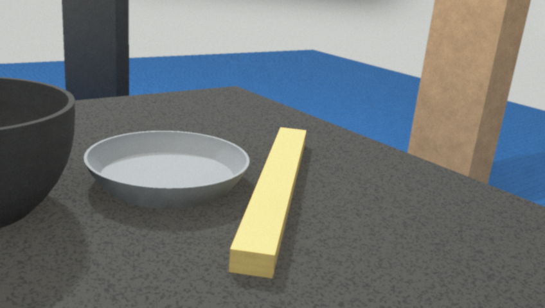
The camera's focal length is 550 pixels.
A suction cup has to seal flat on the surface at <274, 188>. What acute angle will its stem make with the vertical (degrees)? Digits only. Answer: 0
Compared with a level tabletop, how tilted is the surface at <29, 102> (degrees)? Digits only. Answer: 86
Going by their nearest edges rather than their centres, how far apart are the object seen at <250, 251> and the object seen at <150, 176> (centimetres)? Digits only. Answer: 0.9
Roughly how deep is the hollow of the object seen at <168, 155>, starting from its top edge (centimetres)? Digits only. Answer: 1.2
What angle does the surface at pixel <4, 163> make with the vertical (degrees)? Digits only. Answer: 5
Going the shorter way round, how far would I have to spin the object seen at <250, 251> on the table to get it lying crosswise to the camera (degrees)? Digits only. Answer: 83
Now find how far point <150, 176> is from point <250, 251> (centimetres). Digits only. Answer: 11.1
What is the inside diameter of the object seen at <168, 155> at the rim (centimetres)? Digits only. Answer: 9.2
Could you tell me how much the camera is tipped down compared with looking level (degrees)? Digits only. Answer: 20
